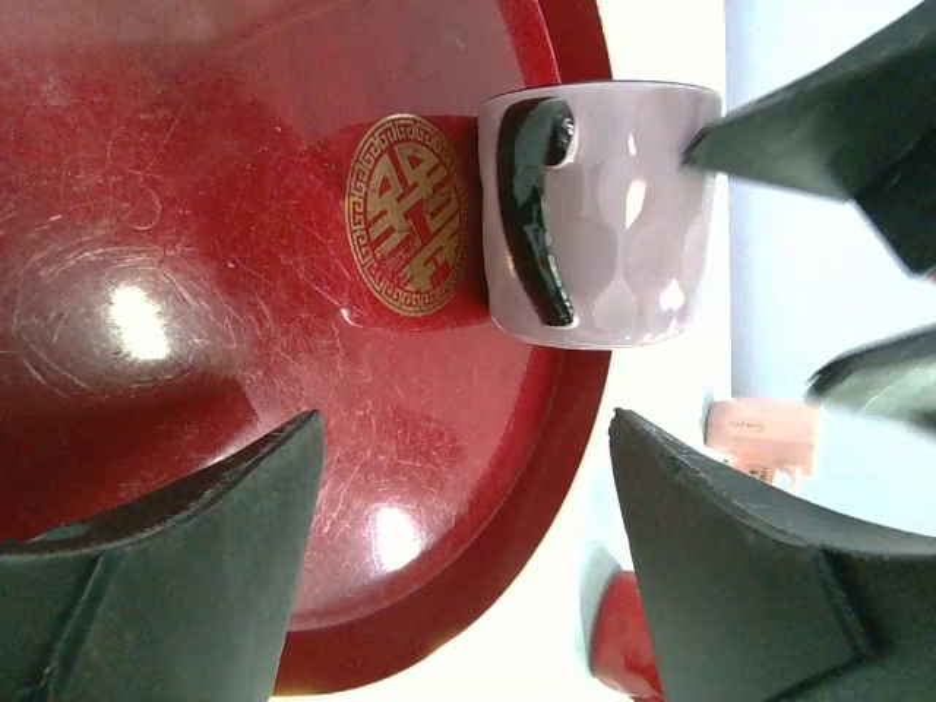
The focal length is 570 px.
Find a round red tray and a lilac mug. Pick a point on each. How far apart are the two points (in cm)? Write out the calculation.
Round red tray: at (242, 189), depth ≈ 14.4 cm
Lilac mug: at (595, 211), depth ≈ 17.5 cm
Offset across the image ≈ 9.6 cm
Depth offset = 17.5 - 14.4 = 3.1 cm
Total distance = √(offset across the image² + depth offset²) = √(9.6² + 3.1²) = 10.1 cm
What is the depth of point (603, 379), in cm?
30.4
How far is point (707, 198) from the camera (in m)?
0.19
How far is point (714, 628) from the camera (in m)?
0.09
